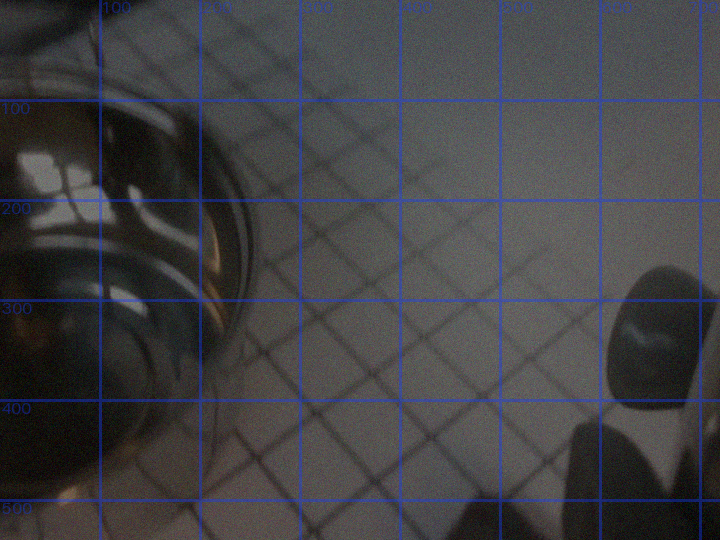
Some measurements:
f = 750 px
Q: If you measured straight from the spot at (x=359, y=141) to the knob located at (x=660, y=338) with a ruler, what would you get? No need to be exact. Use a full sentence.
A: The distance from the spot at (x=359, y=141) to the knob located at (x=660, y=338) is 39 centimetres.
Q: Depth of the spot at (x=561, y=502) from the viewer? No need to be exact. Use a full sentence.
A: The distance from the camera to the spot at (x=561, y=502) is 39 centimetres.
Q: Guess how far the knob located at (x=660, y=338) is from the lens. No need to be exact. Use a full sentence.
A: Relative to the camera, the knob located at (x=660, y=338) sits at a depth of 16 centimetres.
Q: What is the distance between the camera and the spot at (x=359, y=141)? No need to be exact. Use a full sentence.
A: Measured from the camera, the spot at (x=359, y=141) is 53 centimetres away.
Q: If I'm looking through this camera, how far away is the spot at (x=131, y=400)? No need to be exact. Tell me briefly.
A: The scene depth at the spot at (x=131, y=400) is 40 centimetres.
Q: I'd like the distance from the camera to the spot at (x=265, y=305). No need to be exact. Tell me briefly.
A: The spot at (x=265, y=305) sits 45 centimetres from the camera.
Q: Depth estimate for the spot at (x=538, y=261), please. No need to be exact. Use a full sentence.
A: The camera is separated from the spot at (x=538, y=261) by 48 centimetres.
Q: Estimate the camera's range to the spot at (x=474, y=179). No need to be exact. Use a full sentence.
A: Measured from the camera, the spot at (x=474, y=179) is 52 centimetres away.
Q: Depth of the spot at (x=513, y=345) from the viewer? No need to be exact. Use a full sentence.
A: The z-distance from the camera to the spot at (x=513, y=345) is 45 centimetres.
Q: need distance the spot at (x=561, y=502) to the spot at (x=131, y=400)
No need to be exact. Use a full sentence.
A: The spot at (x=131, y=400) lies at a distance from the spot at (x=561, y=502) of about 23 centimetres.
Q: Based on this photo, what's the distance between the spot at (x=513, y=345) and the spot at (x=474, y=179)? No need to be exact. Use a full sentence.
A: In the real scene, the spot at (x=513, y=345) and the spot at (x=474, y=179) are separated by 13 centimetres, point to point.
